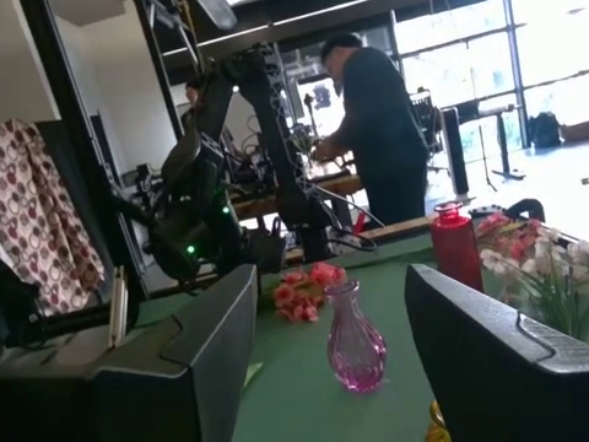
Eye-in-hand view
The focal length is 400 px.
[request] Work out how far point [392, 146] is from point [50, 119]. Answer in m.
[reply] Around 2.80 m
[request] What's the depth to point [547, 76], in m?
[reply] Around 3.38 m
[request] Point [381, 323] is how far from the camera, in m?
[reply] Around 0.50 m
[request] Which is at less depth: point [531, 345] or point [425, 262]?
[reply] Point [531, 345]
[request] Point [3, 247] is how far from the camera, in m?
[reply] Around 2.54 m
